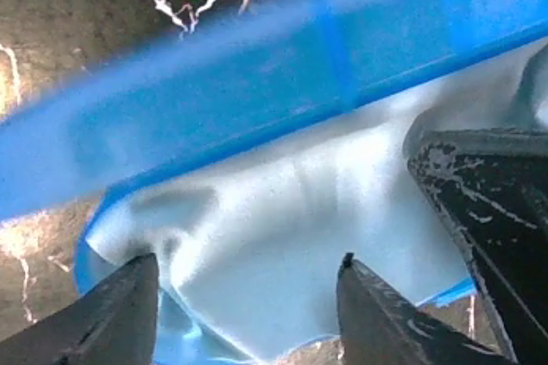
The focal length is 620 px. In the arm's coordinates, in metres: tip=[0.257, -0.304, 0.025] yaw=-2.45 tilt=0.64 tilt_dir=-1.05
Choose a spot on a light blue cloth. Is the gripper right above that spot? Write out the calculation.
Light blue cloth: pixel (283, 205)
Going straight down, the gripper lands at: (241, 261)
Error right in the image ~ 0.011 m
Error up in the image ~ 0.015 m
Image right, in the arm's axes = (cos(yaw), sin(yaw)) = (cos(-2.45), sin(-2.45)) = (-0.770, -0.638)
Image up, in the arm's axes = (-sin(yaw), cos(yaw)) = (0.638, -0.770)
Move = error right * image right + error up * image up = 0.011 * (-0.770, -0.638) + 0.015 * (0.638, -0.770) = (0.001, -0.019) m
Target = tip + move = (0.257, -0.304) + (0.001, -0.019) = (0.258, -0.323) m
Length of the move = sqrt(0.001**2 + (-0.019)**2) = 0.019 m
Lined up (within 0.02 m)? 0.019 < 0.02, so yes
